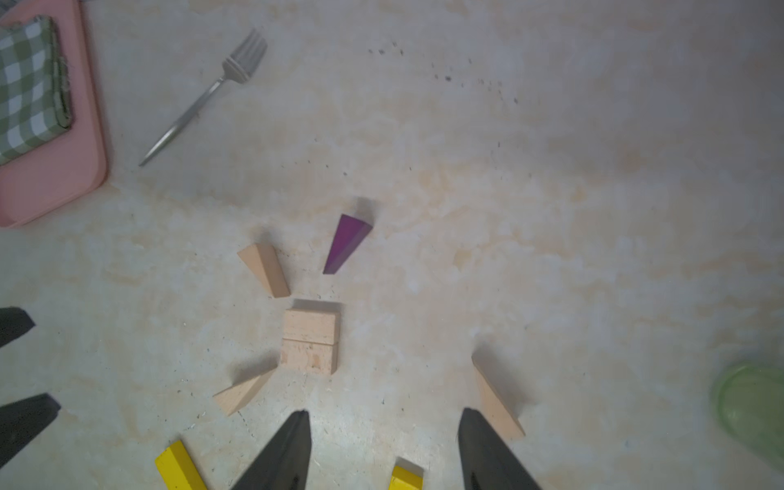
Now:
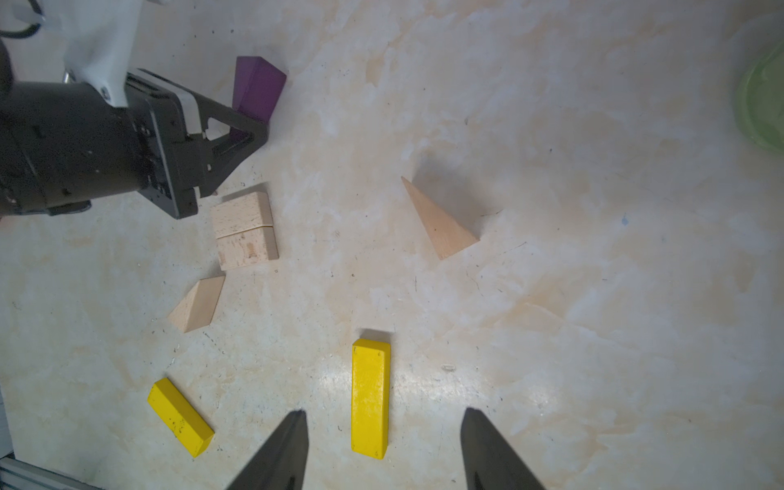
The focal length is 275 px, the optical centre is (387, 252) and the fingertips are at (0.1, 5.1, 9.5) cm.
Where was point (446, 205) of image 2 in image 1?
[495, 385]
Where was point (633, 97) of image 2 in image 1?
[647, 360]
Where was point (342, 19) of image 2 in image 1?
[444, 210]
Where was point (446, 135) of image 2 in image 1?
[507, 331]
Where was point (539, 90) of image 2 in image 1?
[584, 327]
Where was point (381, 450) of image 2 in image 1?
out of view
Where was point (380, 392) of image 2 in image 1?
out of view
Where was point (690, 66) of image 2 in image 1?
[686, 356]
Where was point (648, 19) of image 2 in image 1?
[665, 314]
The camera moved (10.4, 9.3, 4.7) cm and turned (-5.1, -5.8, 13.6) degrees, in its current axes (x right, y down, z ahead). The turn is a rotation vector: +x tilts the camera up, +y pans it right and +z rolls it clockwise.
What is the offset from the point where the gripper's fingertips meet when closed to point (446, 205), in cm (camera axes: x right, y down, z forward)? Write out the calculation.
In image 1: (495, 385)
Lens distortion: small, but non-square pixels can throw off triangulation
Depth ≈ 20.3 cm
Right of the camera ≈ 4.4 cm
Down from the camera ≈ -3.2 cm
Offset = (right, down, depth) - fingertips = (4.4, -3.2, 20.3) - (0.1, 5.1, 9.5) = (4.3, -8.3, 10.8) cm
Between the fingers? no
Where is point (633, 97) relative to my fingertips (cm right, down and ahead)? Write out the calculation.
In image 1: (647, 360)
Lens distortion: small, but non-square pixels can throw off triangulation
Depth ≈ 16.0 cm
Right of the camera ≈ 14.4 cm
Down from the camera ≈ -8.4 cm
Offset = (right, down, depth) - fingertips = (14.4, -8.4, 16.0) - (0.1, 5.1, 9.5) = (14.3, -13.5, 6.5) cm
Between the fingers? no
